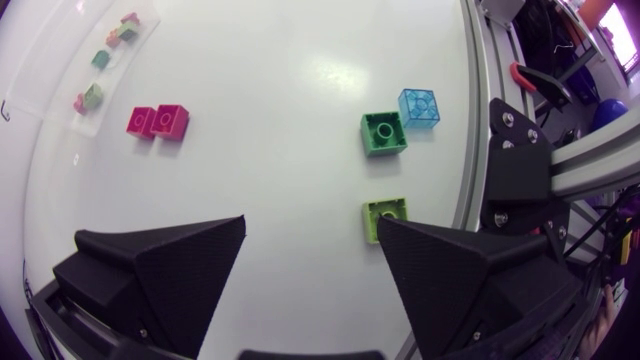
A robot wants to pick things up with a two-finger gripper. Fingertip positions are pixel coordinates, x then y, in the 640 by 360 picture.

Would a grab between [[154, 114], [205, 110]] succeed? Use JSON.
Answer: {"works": false, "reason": "blocked"}

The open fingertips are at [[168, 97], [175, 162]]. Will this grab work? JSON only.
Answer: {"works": true}

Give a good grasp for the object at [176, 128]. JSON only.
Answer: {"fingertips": [[166, 152], [181, 100]]}

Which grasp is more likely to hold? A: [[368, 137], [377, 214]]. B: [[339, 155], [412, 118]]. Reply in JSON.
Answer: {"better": "B", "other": "finger_hits_object"}

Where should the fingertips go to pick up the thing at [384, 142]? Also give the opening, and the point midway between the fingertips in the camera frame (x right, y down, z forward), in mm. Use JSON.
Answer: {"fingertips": [[375, 104], [384, 174]], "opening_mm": 65, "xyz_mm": [60, -22, 189]}

